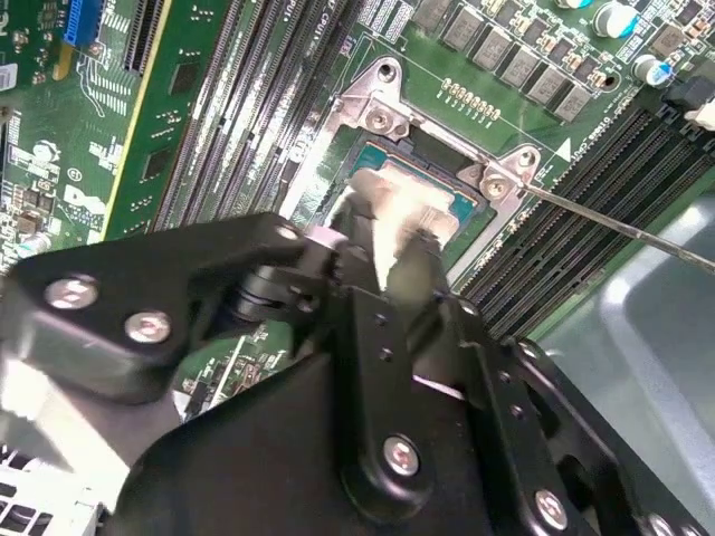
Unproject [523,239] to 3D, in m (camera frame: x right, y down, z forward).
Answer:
(0.063, -0.010, 0.167)

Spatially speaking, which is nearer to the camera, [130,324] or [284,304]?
[130,324]

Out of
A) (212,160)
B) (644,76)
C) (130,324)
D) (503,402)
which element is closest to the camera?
(130,324)

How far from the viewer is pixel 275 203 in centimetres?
16.5

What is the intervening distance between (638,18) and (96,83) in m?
0.168

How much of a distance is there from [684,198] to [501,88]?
0.081m

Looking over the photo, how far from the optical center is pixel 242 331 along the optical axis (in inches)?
4.04

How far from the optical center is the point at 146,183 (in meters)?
0.143

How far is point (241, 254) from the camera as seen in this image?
94mm

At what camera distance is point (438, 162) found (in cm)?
15.3

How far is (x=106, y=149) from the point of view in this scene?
0.157m

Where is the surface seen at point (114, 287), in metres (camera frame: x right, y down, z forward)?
(-0.037, 0.003, 0.068)

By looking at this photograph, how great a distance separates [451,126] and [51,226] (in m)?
0.160

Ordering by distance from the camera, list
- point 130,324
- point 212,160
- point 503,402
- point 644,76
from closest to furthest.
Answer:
point 130,324 → point 503,402 → point 644,76 → point 212,160

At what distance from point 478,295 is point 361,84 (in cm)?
9.7

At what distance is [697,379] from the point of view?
0.136m

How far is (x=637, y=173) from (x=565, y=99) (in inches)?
1.68

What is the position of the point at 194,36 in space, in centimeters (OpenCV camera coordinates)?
(-4.3, -6.2, 11.8)

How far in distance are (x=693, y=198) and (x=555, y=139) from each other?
0.193 ft

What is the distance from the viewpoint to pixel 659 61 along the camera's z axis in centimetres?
12.9

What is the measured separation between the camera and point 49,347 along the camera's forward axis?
0.191 ft

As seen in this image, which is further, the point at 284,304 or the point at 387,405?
the point at 284,304

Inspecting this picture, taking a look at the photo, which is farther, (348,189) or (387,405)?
(348,189)
